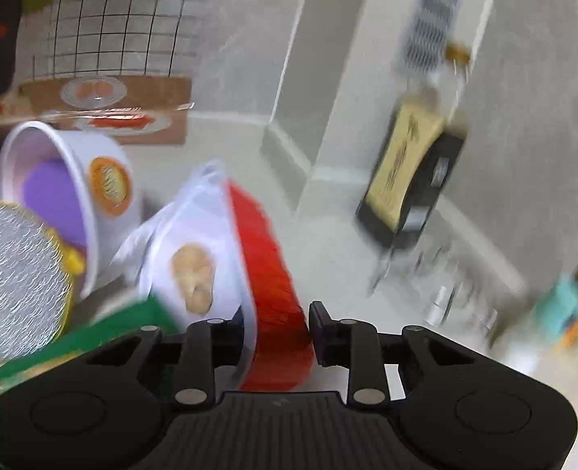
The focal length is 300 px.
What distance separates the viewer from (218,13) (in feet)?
1.190

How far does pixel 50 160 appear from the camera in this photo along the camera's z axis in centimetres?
19.5

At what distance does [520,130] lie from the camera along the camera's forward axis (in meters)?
0.277

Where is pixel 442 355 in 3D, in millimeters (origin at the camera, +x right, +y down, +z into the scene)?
(45, 35, 75)

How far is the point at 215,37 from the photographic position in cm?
38.8

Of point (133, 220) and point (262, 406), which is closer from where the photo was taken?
point (262, 406)

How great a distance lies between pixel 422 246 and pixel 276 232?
0.646 feet

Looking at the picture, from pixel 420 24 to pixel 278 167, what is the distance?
0.955 feet

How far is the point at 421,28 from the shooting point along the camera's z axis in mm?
279

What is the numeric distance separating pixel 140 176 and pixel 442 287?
0.421m

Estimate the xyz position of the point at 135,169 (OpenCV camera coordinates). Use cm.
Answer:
(-21.9, -9.4, 38.6)

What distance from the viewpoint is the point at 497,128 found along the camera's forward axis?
0.310 meters

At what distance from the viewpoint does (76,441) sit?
3.5 centimetres

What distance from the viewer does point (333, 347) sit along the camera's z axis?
95mm

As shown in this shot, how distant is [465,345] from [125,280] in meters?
0.349

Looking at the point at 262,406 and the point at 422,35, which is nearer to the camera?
the point at 262,406

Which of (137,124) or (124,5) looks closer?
(124,5)
